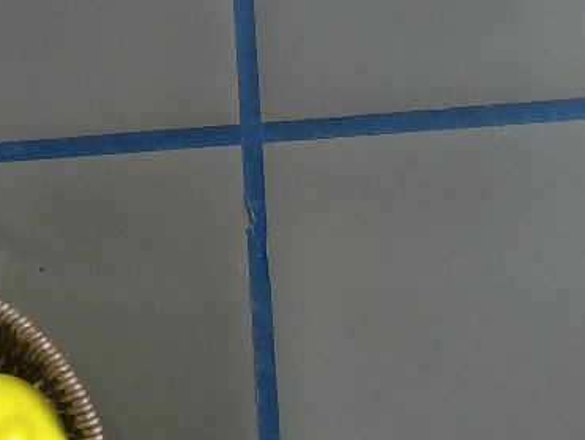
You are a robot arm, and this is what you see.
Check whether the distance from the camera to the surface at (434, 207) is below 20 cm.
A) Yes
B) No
B
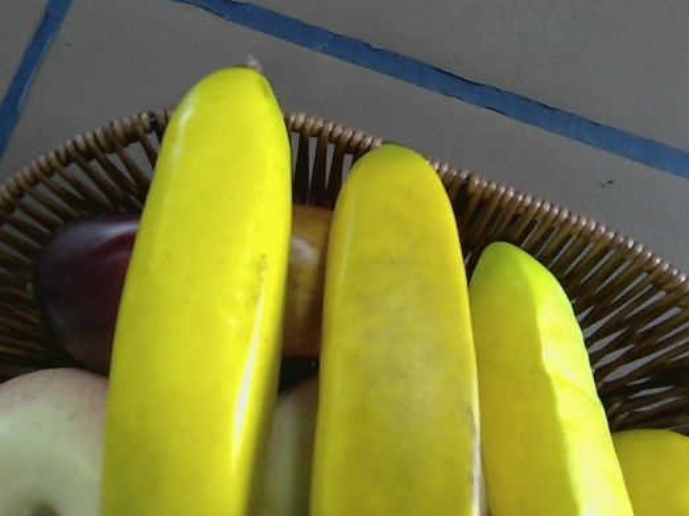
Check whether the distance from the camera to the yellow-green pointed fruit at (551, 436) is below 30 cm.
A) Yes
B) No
A
